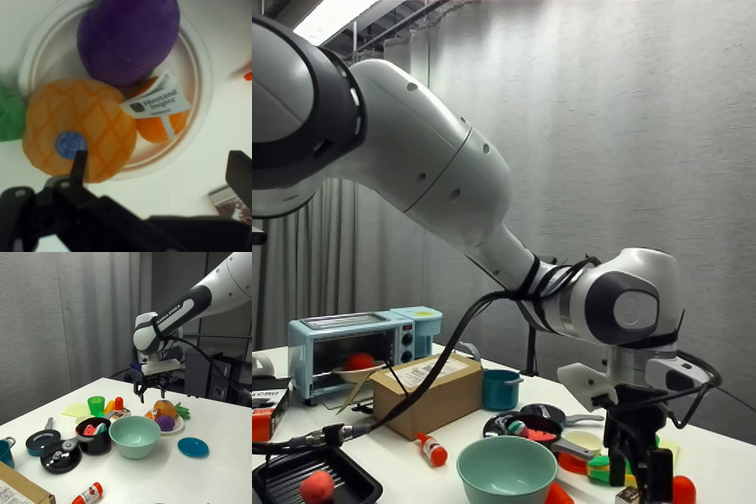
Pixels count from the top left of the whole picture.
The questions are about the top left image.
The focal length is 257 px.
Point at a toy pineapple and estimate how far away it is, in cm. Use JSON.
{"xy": [86, 118], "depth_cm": 18.6}
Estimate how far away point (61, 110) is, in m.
0.191
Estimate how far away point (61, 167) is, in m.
0.197
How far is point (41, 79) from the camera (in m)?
0.252
